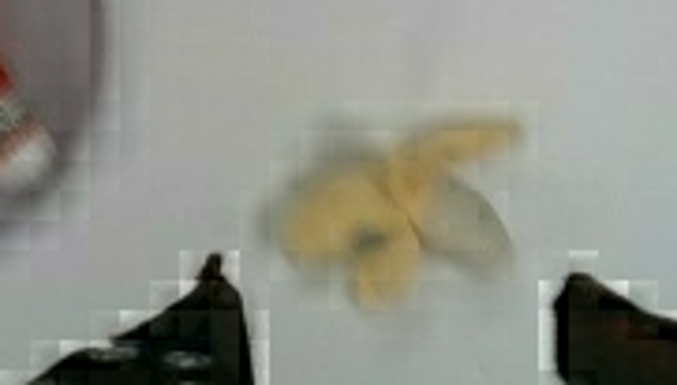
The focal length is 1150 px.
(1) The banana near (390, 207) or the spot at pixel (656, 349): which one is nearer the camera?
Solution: the spot at pixel (656, 349)
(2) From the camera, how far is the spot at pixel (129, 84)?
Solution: 57 centimetres
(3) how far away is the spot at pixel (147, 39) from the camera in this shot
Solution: 57 centimetres
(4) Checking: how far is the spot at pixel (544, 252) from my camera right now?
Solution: 60 centimetres
